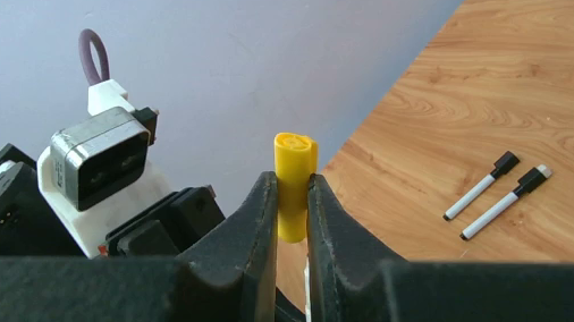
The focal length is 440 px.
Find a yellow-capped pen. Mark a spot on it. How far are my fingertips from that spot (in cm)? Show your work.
Where the fingertips would meet: at (278, 183), depth ~ 14.9 cm
Yellow-capped pen: at (296, 151), depth ~ 13.5 cm
Forward = object depth - fingertip depth = 13.5 - 14.9 = -1.4 cm
Right of the fingertips ~ 0.6 cm
Down from the fingertips ~ -1.2 cm
Straight-line distance = sqrt(forward**2 + right**2 + down**2) = sqrt((-1.4)**2 + 0.6**2 + (-1.2)**2) = 1.9 cm
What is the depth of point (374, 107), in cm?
83.1
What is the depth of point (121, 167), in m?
0.225
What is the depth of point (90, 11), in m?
0.712
